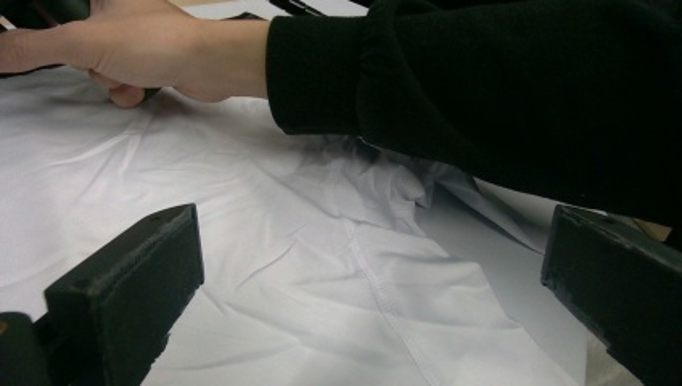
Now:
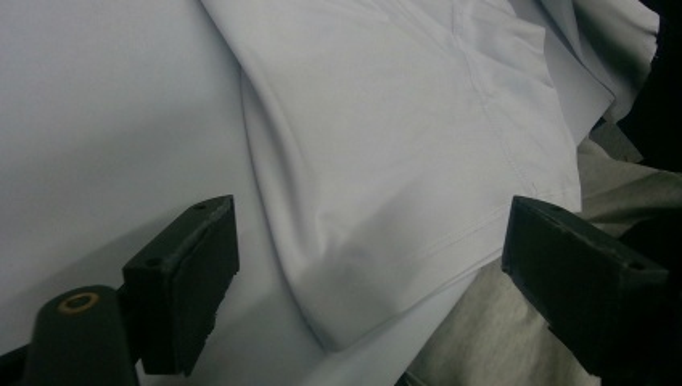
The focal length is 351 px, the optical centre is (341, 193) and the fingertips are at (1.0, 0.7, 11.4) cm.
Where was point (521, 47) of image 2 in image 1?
[462, 295]
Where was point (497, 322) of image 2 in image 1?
out of view
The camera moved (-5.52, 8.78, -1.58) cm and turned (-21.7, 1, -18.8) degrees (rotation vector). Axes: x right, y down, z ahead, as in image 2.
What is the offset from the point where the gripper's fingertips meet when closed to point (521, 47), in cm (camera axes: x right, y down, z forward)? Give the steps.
Same point in image 1: (462, 295)
Lens distortion: small
With the camera's turn undone = (462, 295) rotated by (21.7, -1, 18.8) degrees = (433, 192)
Shift in y = 192 - 47 = 145 px
Pixels from centre = 192 - 193 = -1 px
Depth = (focal length * move down - pixels from centre * move ahead) / shift = (351 * 8.78 - (-1) * (-1.58)) / 145 = (3081.78 - 1.58) / 145 = 3080.2 / 145 = 21.2 cm
Right of the camera ~ 11.0 cm
Down from the camera ~ -8.9 cm
From the fingertips = (right, down, depth) - fingertips = (11.0, -8.9, 21.2) - (1.0, 0.7, 11.4) = (10.0, -9.6, 9.8) cm
Would the fingertips close on that exact spot? no
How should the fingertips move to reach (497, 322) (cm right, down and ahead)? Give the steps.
Same point in image 1: out of view, so can't triangulate
Depth ~ 23.8 cm
Right of the camera ~ 10.7 cm
Down from the camera ~ 8.9 cm
From the fingertips = (right, down, depth) - fingertips = (10.7, 8.9, 23.8) - (1.0, 0.7, 11.4) = (9.7, 8.2, 12.4) cm
Would the fingertips close on that exact spot? no
